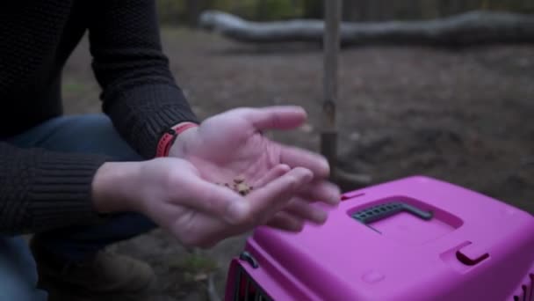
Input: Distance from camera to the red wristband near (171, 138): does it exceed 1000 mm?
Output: Nope
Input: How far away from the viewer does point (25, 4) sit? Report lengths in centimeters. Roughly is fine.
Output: Its depth is about 77 cm.
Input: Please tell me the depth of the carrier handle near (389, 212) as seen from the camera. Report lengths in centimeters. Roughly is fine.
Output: Estimated at 85 cm.
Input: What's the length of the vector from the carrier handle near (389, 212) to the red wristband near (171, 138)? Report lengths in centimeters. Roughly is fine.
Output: They're about 27 cm apart.
